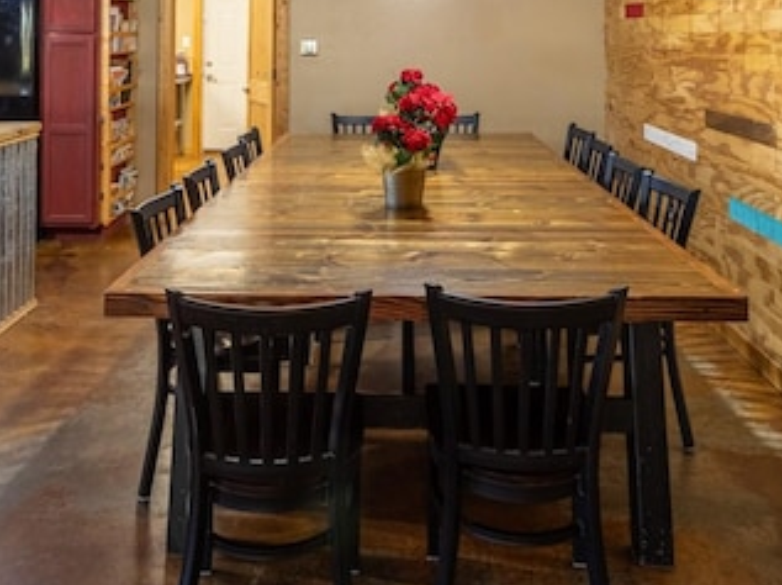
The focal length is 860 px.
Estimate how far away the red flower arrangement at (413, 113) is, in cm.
284.2
